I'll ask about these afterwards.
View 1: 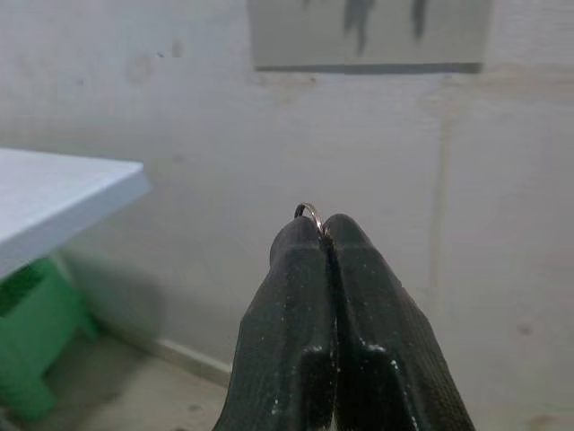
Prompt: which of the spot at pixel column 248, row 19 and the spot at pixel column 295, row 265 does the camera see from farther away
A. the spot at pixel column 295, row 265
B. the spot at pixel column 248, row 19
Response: B.

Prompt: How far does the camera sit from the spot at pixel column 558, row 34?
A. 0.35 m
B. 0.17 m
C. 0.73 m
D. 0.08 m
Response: A.

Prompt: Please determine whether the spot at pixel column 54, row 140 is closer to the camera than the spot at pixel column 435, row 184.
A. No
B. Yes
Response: A.

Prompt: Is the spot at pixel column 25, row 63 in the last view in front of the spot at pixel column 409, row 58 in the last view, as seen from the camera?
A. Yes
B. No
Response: B.

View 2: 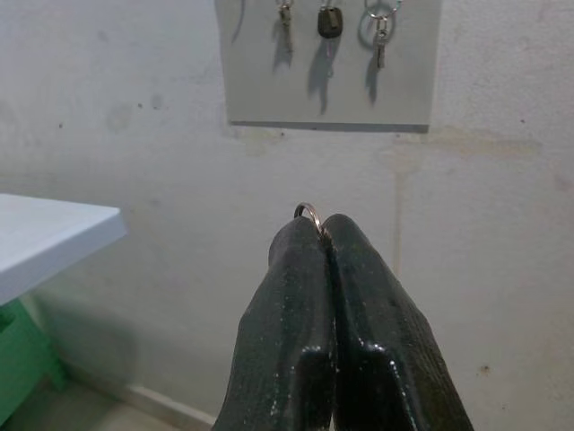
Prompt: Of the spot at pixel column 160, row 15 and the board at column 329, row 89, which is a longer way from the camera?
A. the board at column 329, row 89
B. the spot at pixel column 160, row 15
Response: B.

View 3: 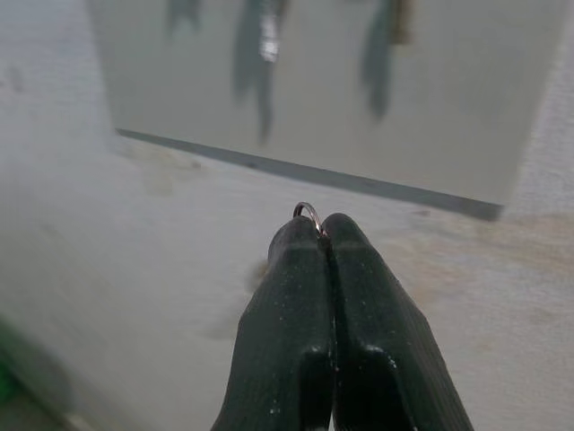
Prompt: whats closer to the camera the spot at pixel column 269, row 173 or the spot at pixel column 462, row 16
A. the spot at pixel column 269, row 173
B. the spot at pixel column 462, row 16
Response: B.

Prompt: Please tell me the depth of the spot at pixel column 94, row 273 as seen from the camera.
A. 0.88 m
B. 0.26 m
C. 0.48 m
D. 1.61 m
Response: C.

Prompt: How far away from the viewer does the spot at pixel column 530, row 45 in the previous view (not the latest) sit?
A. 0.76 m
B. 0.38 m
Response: B.

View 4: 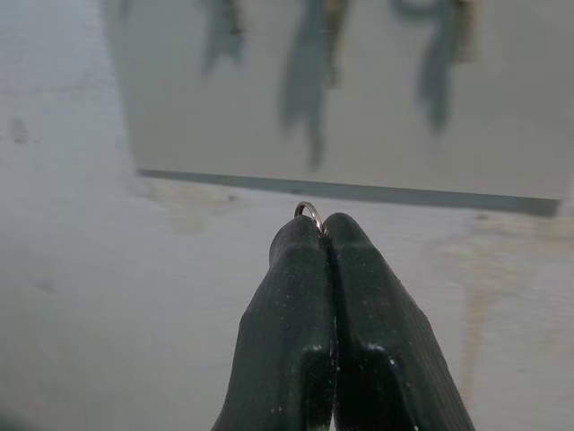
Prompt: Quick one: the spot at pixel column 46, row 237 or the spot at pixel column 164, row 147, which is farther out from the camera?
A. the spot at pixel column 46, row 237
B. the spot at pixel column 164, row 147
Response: A.

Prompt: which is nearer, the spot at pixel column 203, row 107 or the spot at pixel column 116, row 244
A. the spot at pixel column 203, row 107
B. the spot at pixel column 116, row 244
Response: A.

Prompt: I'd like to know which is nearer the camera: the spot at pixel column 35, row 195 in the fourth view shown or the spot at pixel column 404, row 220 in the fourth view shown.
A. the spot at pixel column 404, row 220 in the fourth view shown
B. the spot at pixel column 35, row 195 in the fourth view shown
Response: A.

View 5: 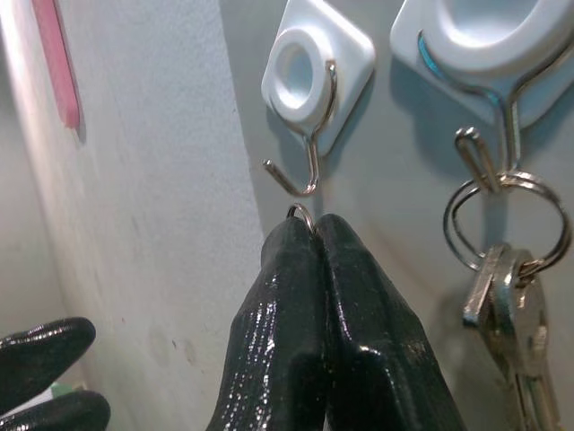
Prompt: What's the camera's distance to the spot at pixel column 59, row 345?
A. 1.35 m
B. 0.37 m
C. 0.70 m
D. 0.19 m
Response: D.

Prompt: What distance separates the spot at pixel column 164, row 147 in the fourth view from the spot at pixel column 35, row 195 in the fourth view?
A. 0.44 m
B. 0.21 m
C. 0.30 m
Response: B.

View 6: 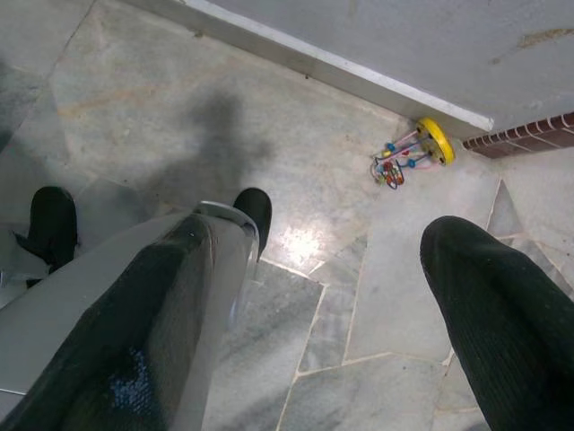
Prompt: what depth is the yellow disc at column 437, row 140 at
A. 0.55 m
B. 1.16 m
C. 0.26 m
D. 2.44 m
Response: A.

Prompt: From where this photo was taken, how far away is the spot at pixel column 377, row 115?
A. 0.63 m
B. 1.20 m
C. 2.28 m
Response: A.

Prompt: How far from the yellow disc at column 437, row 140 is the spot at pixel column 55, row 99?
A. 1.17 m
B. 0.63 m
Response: B.

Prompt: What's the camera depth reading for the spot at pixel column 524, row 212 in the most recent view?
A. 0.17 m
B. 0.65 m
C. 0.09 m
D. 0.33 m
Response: B.

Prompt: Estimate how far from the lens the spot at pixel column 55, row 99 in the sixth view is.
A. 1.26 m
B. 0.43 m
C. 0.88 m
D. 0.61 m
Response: D.

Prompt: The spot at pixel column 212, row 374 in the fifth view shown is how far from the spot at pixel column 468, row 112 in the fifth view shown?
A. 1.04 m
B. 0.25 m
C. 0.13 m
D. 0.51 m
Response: B.

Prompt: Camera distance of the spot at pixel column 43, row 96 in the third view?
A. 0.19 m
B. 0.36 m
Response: B.

